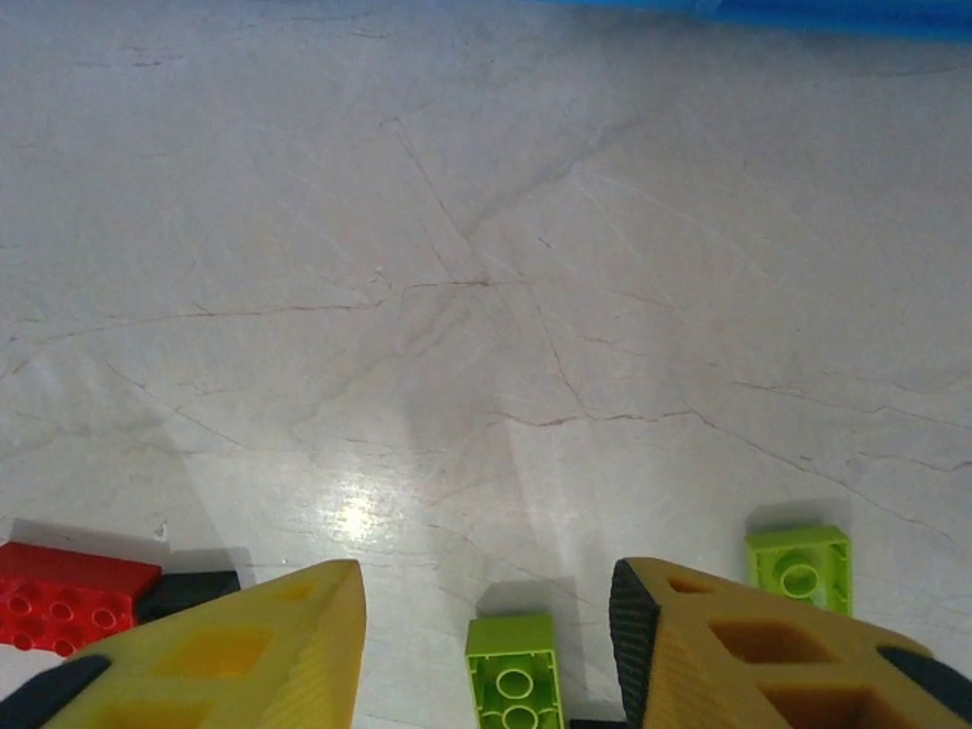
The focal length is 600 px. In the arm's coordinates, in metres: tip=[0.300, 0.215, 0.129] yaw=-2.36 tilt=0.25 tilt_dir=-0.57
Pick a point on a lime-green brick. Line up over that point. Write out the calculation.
Lime-green brick: at (511, 652)
Going straight down, the gripper lands at: (505, 395)
Gap right in the image ≈ 0.002 m
Gap up in the image ≈ -0.086 m
Image right, in the arm's axes = (cos(yaw), sin(yaw)) = (cos(-2.36), sin(-2.36)) = (-0.710, -0.704)
Image up, in the arm's axes = (-sin(yaw), cos(yaw)) = (0.704, -0.710)
Move = gap right * image right + gap up * image up = 0.002 * (-0.710, -0.704) + (-0.086) * (0.704, -0.710) = (-0.062, 0.060) m
Goal = tip + move = (0.300, 0.215) + (-0.062, 0.060) = (0.238, 0.275) m
Length of the move = sqrt((-0.062)^2 + 0.060^2) = 0.086 m
Lined up to begin with (within 0.02 m)? 0.086 >= 0.02, so no
